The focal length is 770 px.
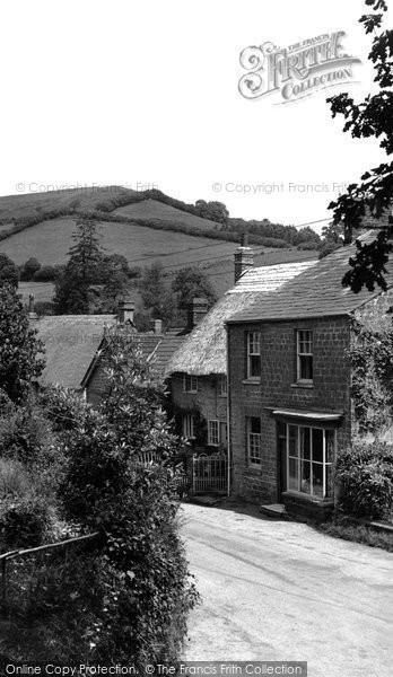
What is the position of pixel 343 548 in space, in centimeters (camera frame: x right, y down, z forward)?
(408, 583, 2144)

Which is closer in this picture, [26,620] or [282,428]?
[26,620]

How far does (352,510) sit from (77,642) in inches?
580

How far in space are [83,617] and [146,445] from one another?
2961 mm

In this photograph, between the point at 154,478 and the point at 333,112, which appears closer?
the point at 333,112

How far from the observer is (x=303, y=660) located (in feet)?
41.9

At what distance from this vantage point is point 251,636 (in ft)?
45.2

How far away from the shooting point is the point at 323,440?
81.0ft

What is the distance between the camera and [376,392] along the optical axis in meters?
24.4

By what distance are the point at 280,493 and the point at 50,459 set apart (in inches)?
382

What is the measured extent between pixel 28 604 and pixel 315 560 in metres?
11.2

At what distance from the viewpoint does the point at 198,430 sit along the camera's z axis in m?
33.2

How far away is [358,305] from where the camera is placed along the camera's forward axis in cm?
2425

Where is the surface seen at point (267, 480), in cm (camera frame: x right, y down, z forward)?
(252, 507, 2770)

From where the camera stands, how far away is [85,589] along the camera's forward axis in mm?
11164

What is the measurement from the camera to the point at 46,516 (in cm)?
1483

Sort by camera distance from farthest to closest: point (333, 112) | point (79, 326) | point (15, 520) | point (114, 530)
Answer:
point (79, 326) → point (15, 520) → point (114, 530) → point (333, 112)

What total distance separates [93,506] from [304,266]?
860 inches

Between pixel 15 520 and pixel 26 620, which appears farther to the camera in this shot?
pixel 15 520

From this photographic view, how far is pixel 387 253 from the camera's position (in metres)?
7.32

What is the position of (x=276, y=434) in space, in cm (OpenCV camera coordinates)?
(280, 339, 2720)

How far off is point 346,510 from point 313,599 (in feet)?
25.1

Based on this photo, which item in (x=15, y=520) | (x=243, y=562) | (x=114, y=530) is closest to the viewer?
(x=114, y=530)
